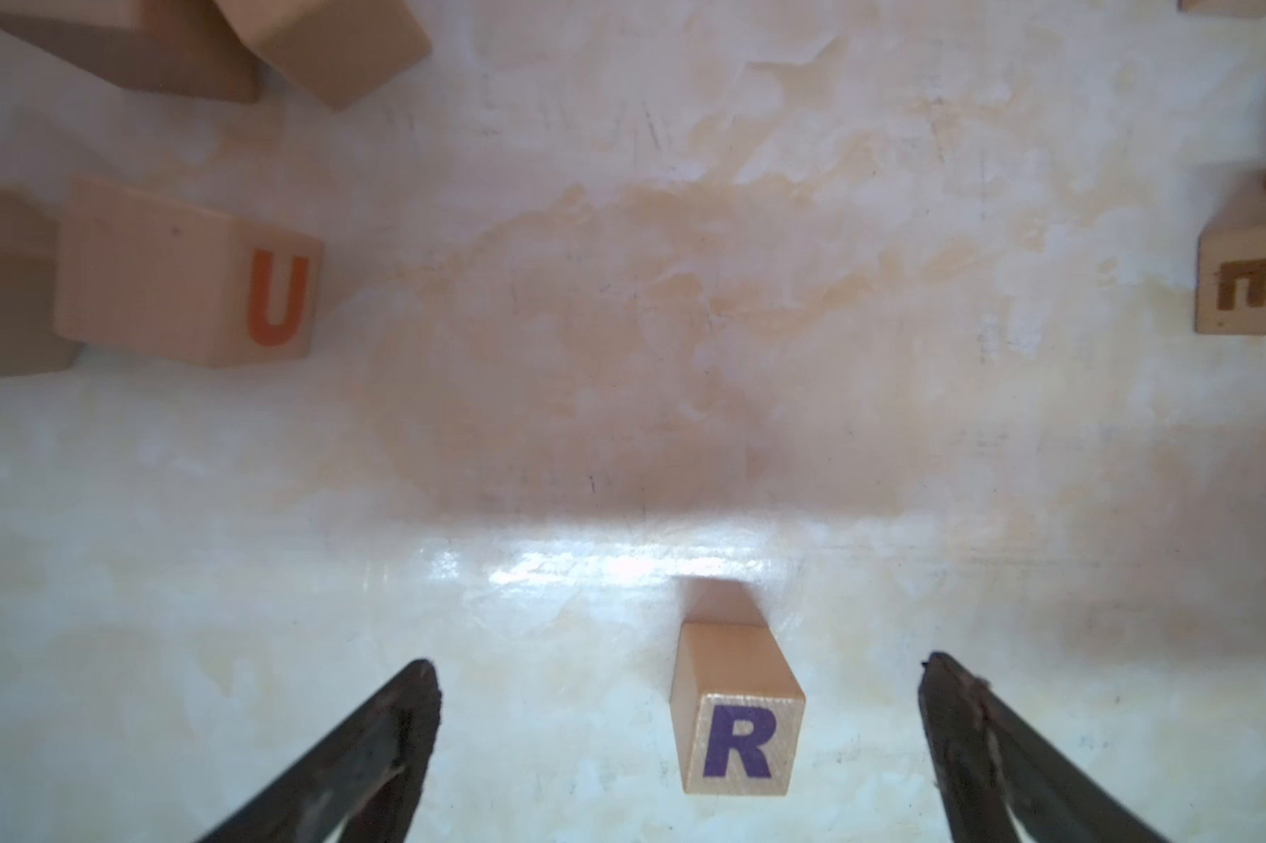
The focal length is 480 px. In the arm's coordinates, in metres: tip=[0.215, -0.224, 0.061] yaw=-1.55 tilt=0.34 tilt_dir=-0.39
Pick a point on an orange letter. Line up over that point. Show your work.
Orange letter: pixel (271, 334)
Spot straight below the gripper: (648, 560)
Offset right in the picture: about -0.087 m
Offset up in the picture: about 0.064 m
Picture right, in the arm's axes = (cos(yaw), sin(yaw)) = (cos(-1.55), sin(-1.55)) = (0.021, -1.000)
Picture up, in the arm's axes = (-sin(yaw), cos(yaw)) = (1.000, 0.021)
Move = offset right * picture right + offset up * picture up = -0.087 * (0.021, -1.000) + 0.064 * (1.000, 0.021) = (0.062, 0.088) m
New position = tip + move = (0.215, -0.224) + (0.062, 0.088) = (0.277, -0.136) m
Length of the move = sqrt(0.062^2 + 0.088^2) = 0.108 m
Lined up already (within 0.02 m)? 0.108 >= 0.02, so no
